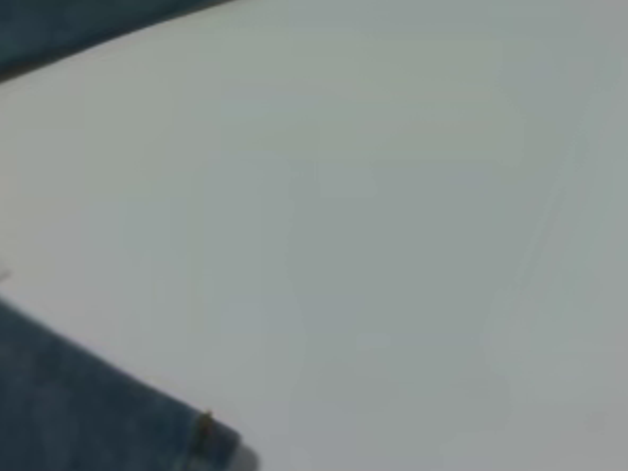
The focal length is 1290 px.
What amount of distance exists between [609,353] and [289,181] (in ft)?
0.456

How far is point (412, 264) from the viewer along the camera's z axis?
487 mm

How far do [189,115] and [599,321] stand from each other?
0.600ft

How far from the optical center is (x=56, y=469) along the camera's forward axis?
41.9cm

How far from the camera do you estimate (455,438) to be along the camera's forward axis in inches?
17.34

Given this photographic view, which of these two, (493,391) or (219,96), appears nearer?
(493,391)

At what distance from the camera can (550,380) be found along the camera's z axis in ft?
1.504

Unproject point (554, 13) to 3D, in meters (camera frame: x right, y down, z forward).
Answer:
(0.111, -0.102, 0.587)

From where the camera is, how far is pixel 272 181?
0.507 meters

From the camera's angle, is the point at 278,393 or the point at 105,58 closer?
the point at 278,393

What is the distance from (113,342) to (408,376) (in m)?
0.103

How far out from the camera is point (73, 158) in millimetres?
507

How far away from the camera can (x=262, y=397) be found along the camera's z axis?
0.445 meters

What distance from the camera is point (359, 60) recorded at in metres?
0.557

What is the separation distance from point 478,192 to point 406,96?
0.059 metres

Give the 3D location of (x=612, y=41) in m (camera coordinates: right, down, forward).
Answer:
(0.135, -0.088, 0.577)

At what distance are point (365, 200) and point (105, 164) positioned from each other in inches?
4.04

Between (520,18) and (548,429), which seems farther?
(520,18)

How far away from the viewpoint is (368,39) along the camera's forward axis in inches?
22.26

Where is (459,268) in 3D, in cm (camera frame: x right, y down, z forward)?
(5.5, 1.2, 48.7)

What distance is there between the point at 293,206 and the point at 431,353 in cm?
8.2
